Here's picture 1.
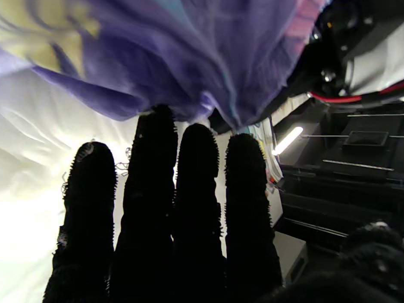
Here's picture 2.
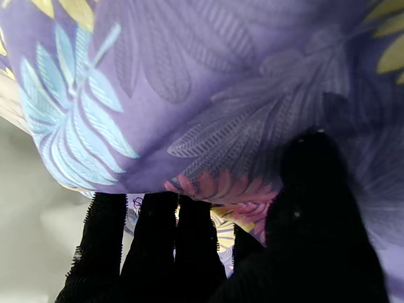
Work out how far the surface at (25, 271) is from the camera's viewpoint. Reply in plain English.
It's about 57.6 cm away.

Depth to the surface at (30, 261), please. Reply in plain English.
Roughly 59.2 cm from the viewpoint.

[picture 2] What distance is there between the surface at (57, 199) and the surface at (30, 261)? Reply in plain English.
~16.7 cm

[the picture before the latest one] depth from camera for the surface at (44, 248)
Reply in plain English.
The camera is 61.3 cm from the surface at (44, 248).

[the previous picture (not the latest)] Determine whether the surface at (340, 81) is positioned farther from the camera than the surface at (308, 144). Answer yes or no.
no

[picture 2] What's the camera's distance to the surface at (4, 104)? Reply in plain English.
It's about 34.6 cm away.

